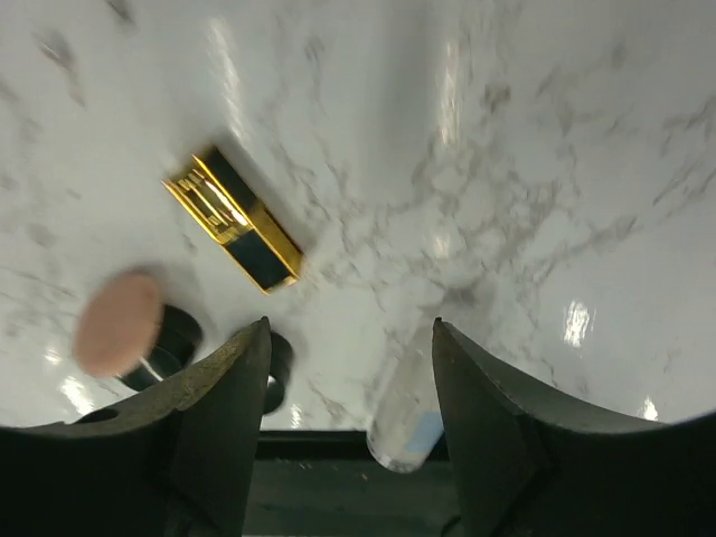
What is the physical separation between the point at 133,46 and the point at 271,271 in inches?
4.52

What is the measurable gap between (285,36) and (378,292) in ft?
0.449

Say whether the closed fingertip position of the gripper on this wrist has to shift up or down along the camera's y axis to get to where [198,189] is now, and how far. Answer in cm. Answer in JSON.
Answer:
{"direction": "up", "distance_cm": 5.7}

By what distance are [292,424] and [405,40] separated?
259mm

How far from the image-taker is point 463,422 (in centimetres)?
10.6

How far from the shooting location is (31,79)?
0.639 ft

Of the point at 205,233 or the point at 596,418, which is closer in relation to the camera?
the point at 596,418

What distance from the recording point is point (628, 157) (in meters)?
0.202

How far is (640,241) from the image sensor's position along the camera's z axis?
225mm

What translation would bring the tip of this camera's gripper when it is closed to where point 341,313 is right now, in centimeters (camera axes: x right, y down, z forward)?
(-0.6, 0.5, 11.1)

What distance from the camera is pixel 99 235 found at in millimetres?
238

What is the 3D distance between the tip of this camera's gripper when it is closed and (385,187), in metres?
0.092

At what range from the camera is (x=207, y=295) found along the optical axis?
25.8cm

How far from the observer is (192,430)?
78 mm

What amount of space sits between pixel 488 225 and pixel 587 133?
61 mm

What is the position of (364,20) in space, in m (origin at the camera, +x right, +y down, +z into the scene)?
(0.003, -0.101, 0.177)

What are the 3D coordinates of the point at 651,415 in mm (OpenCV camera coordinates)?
(203, 100, 297)

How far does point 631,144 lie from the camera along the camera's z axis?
0.199 meters

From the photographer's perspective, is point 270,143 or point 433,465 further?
point 433,465

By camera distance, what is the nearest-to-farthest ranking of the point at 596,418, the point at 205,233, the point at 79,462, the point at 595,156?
the point at 79,462
the point at 596,418
the point at 595,156
the point at 205,233

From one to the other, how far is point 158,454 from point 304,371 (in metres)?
0.227

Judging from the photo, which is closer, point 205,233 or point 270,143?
point 270,143

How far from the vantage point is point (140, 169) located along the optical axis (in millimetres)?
216

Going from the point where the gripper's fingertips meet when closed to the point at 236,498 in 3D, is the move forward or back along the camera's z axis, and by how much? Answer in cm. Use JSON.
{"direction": "back", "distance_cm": 4.2}

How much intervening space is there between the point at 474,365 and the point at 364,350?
17.7cm

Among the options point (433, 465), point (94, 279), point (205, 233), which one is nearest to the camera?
point (205, 233)

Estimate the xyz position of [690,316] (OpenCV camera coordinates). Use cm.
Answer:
(19.3, 2.7, 25.0)
